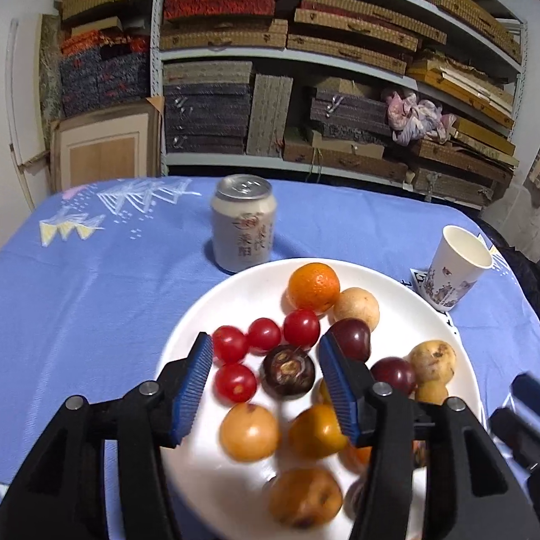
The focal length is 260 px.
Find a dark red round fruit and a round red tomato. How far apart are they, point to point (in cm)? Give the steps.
Dark red round fruit: pixel (263, 335), depth ≈ 19.1 cm
Round red tomato: pixel (300, 325), depth ≈ 19.4 cm
Gap across the image ≈ 2.9 cm
Depth gap = 19.4 - 19.1 = 0.3 cm
Distance = √(gap across the image² + depth gap²) = √(2.9² + 0.3²) = 2.9 cm
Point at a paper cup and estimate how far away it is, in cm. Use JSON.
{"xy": [463, 258], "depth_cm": 20.6}
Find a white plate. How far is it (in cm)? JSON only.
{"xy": [225, 491], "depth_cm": 11.8}
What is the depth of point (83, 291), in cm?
23.8
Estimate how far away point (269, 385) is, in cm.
17.1
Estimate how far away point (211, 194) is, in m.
0.371
